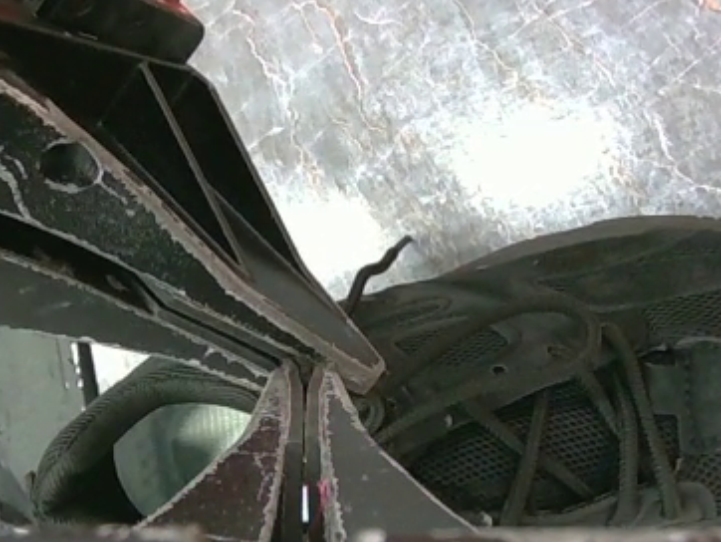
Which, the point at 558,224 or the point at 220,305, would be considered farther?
the point at 558,224

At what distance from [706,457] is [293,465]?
0.439ft

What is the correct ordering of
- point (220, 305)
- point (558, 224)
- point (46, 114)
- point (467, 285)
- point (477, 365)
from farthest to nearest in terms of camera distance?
point (558, 224), point (467, 285), point (477, 365), point (220, 305), point (46, 114)

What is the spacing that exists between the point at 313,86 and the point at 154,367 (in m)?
0.147

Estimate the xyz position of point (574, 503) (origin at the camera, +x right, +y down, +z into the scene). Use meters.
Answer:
(0.052, 0.057, 0.193)

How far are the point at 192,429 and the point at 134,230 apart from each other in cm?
15.9

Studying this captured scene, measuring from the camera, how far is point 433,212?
12.01 inches

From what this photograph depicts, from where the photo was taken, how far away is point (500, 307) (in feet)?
0.734

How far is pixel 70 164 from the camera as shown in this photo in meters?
0.119

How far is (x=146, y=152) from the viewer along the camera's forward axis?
15.6cm

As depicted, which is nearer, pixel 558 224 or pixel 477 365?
pixel 477 365

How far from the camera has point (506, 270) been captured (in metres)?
0.241

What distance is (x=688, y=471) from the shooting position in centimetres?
19.7

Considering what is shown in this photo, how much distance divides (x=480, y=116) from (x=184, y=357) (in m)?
0.188

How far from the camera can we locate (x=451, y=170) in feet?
0.998

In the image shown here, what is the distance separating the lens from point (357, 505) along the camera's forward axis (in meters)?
0.085

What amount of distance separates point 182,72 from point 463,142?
15.4 cm

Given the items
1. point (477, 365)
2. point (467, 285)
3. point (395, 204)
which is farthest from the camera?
point (395, 204)

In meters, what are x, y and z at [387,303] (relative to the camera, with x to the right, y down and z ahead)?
(0.008, 0.010, 0.242)

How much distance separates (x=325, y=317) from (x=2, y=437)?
0.920 ft

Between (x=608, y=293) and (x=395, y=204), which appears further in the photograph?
(x=395, y=204)

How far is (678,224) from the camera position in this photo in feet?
0.799

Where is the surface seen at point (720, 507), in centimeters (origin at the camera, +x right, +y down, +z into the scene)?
(9.0, 5.9, 19.8)
